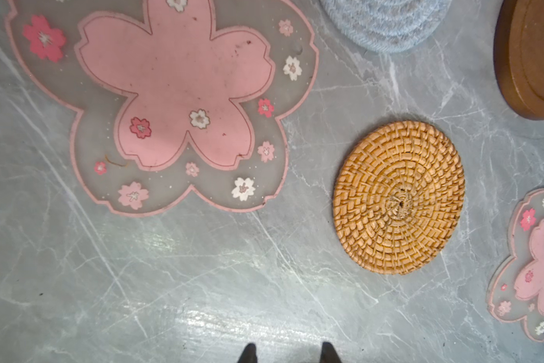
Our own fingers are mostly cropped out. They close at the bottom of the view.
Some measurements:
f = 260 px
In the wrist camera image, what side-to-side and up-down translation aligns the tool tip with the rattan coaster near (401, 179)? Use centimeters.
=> right 7.9, up 2.1
